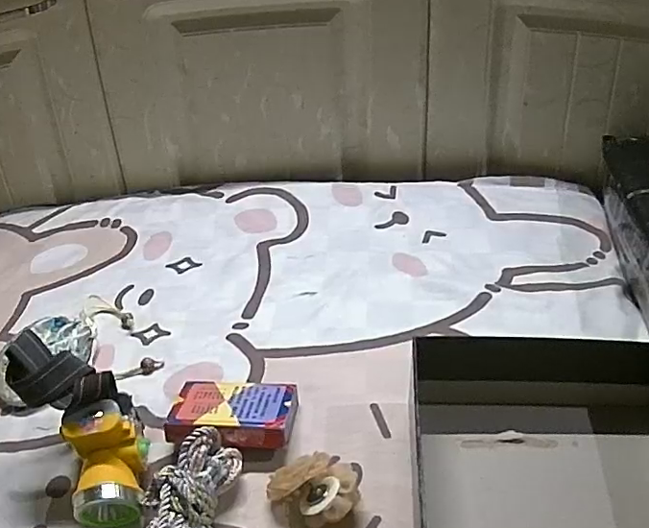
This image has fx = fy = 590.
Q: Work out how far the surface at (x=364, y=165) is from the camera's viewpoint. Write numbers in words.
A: eighty-one centimetres
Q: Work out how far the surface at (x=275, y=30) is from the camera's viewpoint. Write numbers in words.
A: seventy centimetres
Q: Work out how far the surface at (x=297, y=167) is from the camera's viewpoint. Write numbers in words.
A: eighty centimetres
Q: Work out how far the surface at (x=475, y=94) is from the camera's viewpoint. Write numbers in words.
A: seventy-four centimetres
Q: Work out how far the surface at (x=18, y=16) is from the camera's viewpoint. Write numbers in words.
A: sixty-four centimetres
